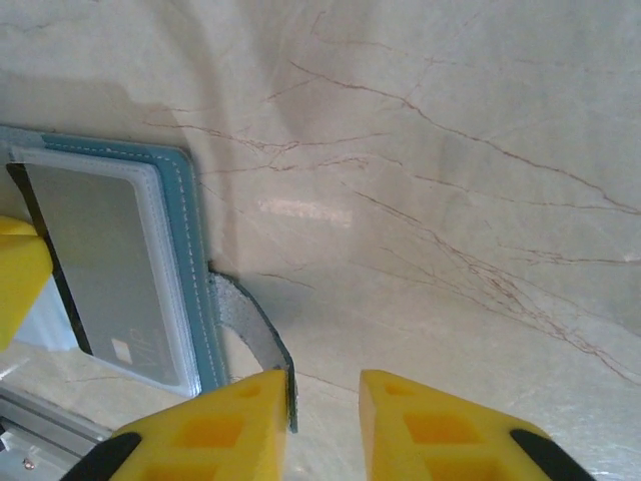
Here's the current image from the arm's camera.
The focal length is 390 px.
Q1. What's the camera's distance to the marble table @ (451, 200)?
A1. About 90 millimeters from the camera.

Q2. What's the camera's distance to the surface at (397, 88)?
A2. About 83 millimeters from the camera.

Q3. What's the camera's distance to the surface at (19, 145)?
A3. About 131 millimeters from the camera.

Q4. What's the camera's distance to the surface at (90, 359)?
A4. About 193 millimeters from the camera.

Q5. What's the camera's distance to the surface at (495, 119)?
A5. About 79 millimeters from the camera.

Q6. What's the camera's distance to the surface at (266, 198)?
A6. About 109 millimeters from the camera.

